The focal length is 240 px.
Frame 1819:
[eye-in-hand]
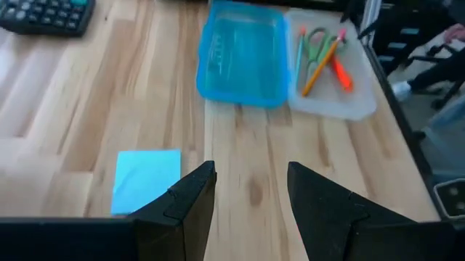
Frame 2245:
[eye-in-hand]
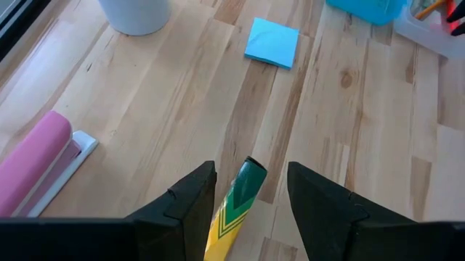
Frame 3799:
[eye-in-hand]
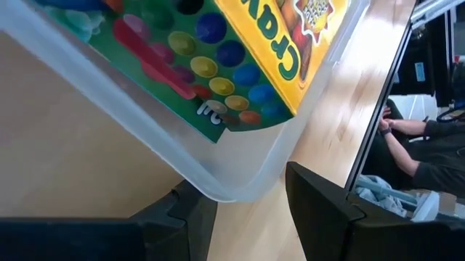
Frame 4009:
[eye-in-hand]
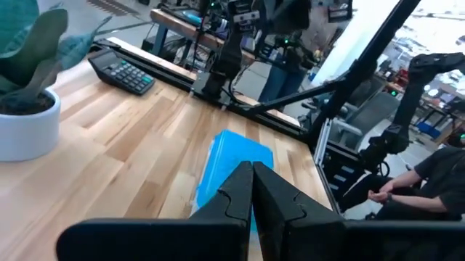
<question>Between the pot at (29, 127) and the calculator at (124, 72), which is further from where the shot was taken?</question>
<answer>calculator</answer>
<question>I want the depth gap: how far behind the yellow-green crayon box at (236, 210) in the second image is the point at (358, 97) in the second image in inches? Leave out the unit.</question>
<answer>5.6</answer>
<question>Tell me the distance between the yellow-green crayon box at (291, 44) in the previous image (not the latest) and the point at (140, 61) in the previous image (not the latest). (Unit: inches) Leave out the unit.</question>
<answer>2.1</answer>
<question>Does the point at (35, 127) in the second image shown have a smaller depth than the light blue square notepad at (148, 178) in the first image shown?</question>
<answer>yes</answer>
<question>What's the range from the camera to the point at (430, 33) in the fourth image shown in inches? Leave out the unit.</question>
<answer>152.8</answer>
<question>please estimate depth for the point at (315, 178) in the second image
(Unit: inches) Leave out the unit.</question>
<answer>3.4</answer>
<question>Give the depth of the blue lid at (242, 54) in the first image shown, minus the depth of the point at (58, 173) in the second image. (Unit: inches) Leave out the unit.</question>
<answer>6.4</answer>
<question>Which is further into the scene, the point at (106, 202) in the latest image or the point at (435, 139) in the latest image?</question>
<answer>point at (435, 139) in the latest image</answer>
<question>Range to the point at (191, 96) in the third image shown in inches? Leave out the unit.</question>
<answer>3.6</answer>
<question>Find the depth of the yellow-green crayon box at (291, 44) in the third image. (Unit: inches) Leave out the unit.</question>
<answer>3.3</answer>
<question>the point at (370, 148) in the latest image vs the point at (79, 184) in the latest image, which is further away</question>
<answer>point at (370, 148) in the latest image</answer>
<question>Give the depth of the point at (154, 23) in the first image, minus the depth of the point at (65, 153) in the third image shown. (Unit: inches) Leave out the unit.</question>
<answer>14.1</answer>
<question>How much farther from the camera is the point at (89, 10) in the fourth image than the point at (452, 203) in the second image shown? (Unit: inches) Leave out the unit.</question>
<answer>133.2</answer>
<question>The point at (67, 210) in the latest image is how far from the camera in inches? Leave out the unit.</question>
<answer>11.8</answer>
